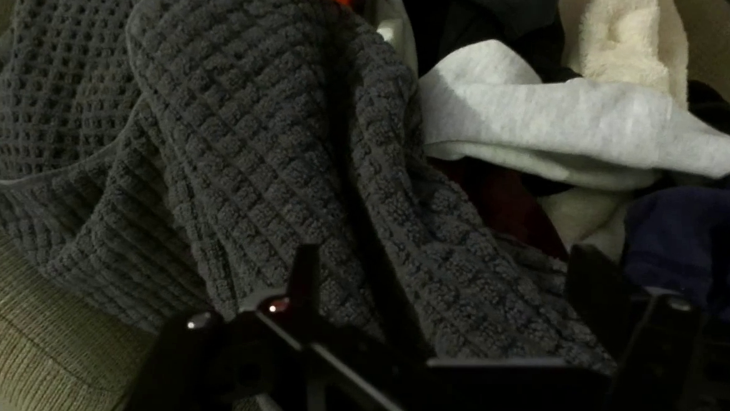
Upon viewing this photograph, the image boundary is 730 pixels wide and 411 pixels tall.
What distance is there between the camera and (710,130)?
27.3 centimetres

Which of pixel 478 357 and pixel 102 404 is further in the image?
pixel 102 404

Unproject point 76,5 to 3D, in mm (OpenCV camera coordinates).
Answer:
(-227, -157, 358)

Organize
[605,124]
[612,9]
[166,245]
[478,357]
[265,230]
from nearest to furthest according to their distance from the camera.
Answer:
[478,357], [265,230], [605,124], [166,245], [612,9]

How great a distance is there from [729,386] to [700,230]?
170 millimetres

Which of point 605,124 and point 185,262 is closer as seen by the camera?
point 605,124

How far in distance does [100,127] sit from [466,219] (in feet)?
0.902

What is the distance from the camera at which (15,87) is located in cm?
33.5

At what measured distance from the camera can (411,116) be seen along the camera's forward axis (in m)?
0.248

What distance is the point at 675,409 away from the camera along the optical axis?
0.242 ft

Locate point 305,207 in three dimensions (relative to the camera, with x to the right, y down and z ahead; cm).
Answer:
(-2.7, 0.1, 21.0)

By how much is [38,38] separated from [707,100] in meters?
0.590

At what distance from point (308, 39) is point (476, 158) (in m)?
0.120

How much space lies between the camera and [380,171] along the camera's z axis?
0.209 metres

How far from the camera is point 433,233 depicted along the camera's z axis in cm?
20.1

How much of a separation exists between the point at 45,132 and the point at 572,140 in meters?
0.359

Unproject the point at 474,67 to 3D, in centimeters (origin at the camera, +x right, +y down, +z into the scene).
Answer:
(6.9, -8.8, 29.5)

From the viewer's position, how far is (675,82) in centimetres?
35.2

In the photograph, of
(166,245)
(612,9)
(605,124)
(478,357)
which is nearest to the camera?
(478,357)

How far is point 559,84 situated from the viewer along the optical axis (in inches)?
10.79

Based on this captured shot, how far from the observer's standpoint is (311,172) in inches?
8.45

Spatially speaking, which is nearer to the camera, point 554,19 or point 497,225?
point 497,225

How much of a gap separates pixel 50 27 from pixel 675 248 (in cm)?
45.1
